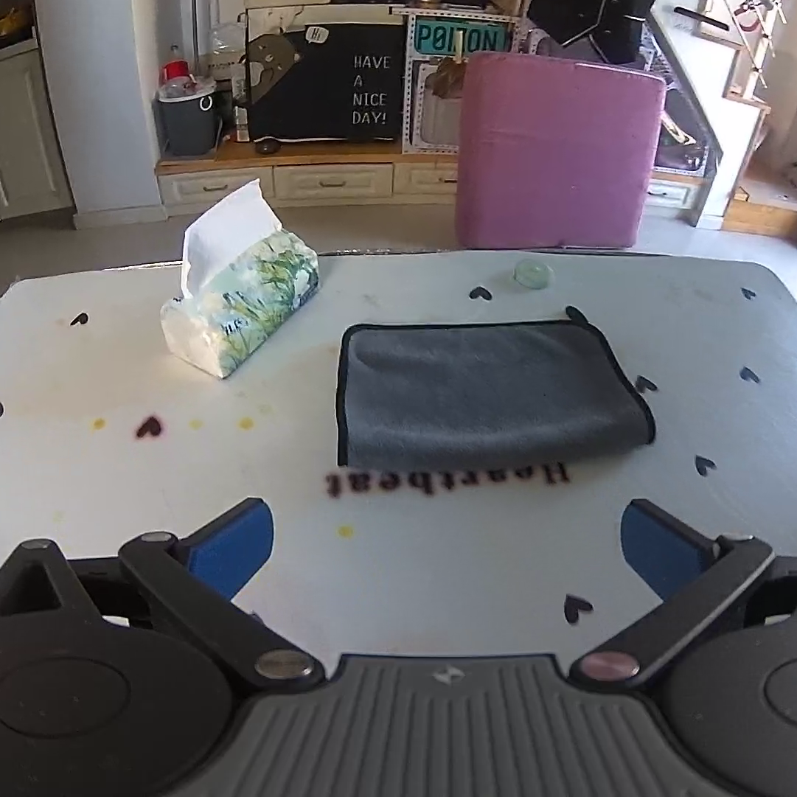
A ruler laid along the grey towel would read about 299 millimetres.
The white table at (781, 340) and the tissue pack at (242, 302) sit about 692 millimetres from each other.
